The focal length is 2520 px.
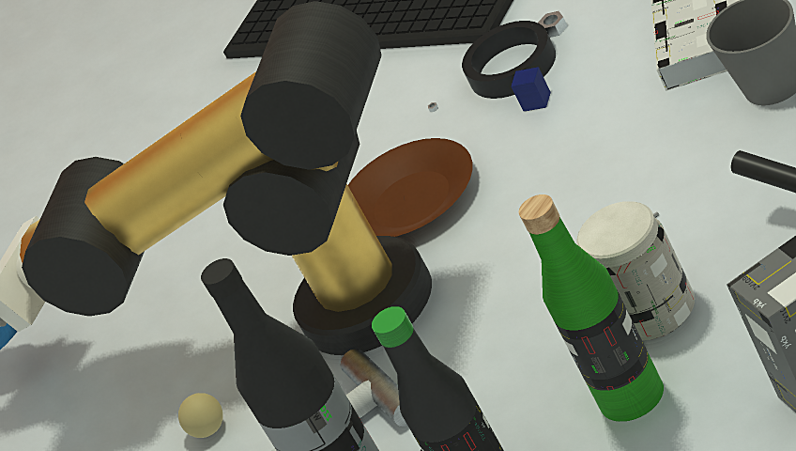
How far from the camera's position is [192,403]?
2.39m

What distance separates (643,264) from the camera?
220.1cm

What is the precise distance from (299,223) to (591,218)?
27.5 centimetres

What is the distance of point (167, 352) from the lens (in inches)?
100.17

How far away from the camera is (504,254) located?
2438 millimetres

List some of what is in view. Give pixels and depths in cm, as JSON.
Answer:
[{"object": "ball", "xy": [200, 415], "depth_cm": 238.9}, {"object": "bottle", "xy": [432, 391], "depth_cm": 207.4}]

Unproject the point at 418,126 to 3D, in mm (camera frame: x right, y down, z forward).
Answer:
(21, -105, 2659)

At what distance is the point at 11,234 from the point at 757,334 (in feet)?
3.46

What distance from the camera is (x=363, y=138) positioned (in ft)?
8.80

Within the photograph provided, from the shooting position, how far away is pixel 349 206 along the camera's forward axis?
2369mm

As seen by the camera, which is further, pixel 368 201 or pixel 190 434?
pixel 368 201

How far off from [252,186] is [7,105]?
0.83m

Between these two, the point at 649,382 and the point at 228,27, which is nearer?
the point at 649,382

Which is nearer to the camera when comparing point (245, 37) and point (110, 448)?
point (110, 448)

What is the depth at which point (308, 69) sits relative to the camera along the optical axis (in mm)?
2216

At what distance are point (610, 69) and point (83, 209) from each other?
580mm

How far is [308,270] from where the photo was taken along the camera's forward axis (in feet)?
7.85

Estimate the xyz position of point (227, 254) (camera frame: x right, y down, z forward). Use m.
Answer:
(-0.178, 0.030, 2.629)
